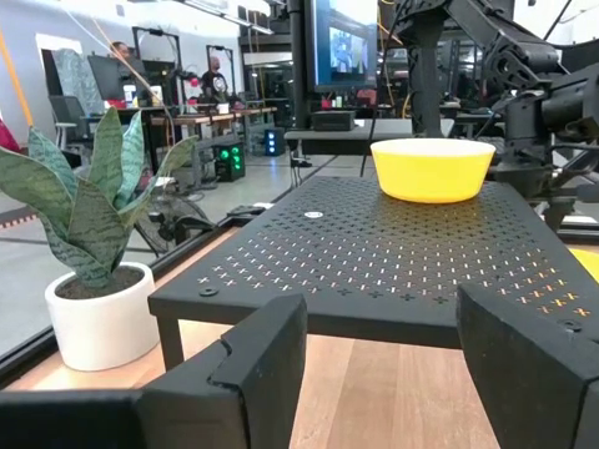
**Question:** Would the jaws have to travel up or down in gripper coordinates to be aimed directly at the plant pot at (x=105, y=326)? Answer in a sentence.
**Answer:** For pointing at the plant pot at (x=105, y=326), the required vertical shift in the gripper's frame is down.

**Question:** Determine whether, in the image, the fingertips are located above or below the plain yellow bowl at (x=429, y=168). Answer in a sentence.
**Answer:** The fingertips appear below the plain yellow bowl at (x=429, y=168) in the image.

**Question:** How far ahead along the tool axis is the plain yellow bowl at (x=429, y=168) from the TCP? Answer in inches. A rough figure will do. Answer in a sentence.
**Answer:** Projected onto the approach axis, the distance from the fingertips to the plain yellow bowl at (x=429, y=168) comes to 11 in.

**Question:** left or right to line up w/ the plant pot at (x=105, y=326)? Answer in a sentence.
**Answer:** To grasp the plant pot at (x=105, y=326), the jaws have to slide left.

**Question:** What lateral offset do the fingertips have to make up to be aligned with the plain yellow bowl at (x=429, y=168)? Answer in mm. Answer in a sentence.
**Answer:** Compared with the fingertips, the plain yellow bowl at (x=429, y=168) sits off to the side by 72 mm right.

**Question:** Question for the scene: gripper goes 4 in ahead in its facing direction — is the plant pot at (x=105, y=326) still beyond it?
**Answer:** Yes

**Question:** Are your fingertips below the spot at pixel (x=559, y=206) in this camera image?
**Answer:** Yes.

